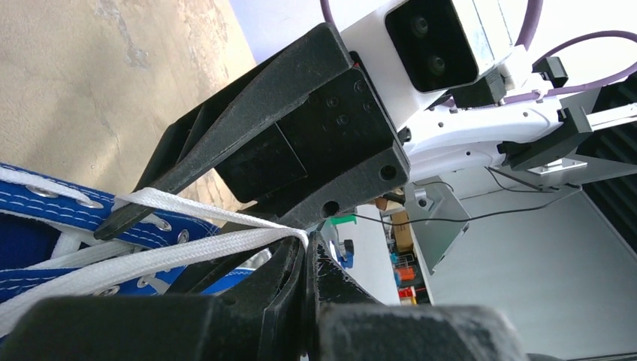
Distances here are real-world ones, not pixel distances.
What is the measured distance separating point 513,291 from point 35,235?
148.88 inches

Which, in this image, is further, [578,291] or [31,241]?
[578,291]

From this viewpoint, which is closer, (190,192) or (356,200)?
(356,200)

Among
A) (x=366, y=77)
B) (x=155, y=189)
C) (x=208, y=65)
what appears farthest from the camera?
(x=208, y=65)

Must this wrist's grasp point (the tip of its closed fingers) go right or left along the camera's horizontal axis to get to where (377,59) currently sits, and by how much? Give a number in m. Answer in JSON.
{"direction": "right", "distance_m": 0.034}

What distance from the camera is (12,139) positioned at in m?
0.160

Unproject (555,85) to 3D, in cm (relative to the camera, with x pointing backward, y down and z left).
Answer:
(-34.6, -10.6, -25.2)

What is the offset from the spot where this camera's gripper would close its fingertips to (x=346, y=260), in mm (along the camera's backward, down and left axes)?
(-828, 207, -78)

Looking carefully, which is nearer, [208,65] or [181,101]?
[181,101]

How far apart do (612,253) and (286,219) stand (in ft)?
14.078

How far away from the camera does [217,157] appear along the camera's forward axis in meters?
0.132

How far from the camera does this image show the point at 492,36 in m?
0.130

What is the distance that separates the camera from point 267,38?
623mm

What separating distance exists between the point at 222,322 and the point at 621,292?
13.897 feet

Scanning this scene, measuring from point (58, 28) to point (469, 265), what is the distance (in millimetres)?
3726

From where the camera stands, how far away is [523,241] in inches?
134.69

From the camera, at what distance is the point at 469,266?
3370 mm

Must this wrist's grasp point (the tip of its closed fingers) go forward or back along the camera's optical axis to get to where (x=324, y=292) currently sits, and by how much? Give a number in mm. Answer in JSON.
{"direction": "back", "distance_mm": 69}

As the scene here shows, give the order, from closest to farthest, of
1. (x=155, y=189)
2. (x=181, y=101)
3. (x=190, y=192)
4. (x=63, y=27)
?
(x=155, y=189) < (x=63, y=27) < (x=190, y=192) < (x=181, y=101)

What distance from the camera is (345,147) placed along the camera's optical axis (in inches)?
6.51

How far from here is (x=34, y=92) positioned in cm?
17.6

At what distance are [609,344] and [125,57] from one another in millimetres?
4012

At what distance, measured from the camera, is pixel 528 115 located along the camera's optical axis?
330mm

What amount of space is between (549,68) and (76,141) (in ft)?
1.398

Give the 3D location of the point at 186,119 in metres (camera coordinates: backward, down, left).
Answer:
(-0.173, -0.035, 0.073)

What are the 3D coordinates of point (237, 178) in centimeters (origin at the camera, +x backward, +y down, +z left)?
(-18.6, -0.3, 4.9)

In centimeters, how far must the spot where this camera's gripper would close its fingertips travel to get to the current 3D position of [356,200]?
3.0
